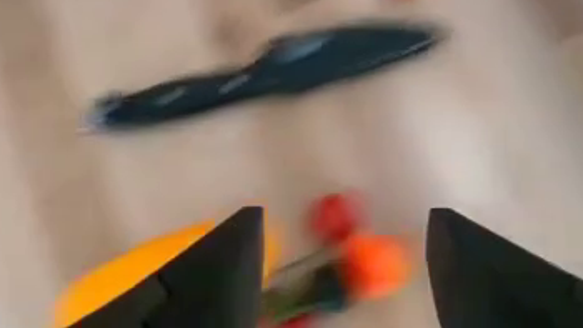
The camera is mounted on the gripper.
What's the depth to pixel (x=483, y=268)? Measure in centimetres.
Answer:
8.0cm.
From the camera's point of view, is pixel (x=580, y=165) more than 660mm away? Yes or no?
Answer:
No.
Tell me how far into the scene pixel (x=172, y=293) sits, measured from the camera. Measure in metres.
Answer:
0.070m.
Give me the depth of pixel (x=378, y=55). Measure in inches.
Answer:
11.8in.
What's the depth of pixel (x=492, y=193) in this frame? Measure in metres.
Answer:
0.292m.
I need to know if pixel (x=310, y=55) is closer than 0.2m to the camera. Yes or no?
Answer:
No.
